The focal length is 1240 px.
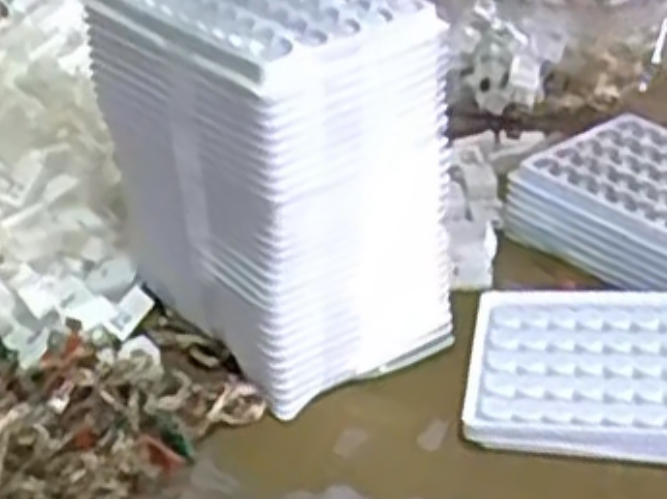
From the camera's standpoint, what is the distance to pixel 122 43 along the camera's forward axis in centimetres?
50.2

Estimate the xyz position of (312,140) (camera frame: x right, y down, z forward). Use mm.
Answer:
(-8, -41, 459)

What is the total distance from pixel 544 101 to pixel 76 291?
0.974 ft

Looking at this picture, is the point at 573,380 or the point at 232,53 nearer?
the point at 232,53

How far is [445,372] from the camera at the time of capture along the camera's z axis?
52.9 centimetres

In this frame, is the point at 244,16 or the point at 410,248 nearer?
the point at 244,16

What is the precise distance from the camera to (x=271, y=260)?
0.479 m

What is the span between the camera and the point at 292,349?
501 millimetres

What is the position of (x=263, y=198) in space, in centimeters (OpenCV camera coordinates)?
(-2.6, -1.9, 46.1)

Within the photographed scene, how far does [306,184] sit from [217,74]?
5.3 centimetres

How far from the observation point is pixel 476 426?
49.4cm

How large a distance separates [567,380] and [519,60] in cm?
24.6

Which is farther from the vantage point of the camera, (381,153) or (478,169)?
(478,169)

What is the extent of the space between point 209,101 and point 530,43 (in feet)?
0.906

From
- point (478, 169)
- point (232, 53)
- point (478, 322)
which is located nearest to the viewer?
point (232, 53)

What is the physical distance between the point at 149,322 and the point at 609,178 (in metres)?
0.231

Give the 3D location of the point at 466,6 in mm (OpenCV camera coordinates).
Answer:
(75, -136, 695)

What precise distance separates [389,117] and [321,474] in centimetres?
14.4

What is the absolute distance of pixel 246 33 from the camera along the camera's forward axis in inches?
17.80

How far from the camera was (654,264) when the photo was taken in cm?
56.6

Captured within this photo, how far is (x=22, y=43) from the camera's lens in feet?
2.403

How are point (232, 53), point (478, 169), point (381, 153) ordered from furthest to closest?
point (478, 169), point (381, 153), point (232, 53)

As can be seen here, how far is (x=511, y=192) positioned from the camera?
63.1 cm
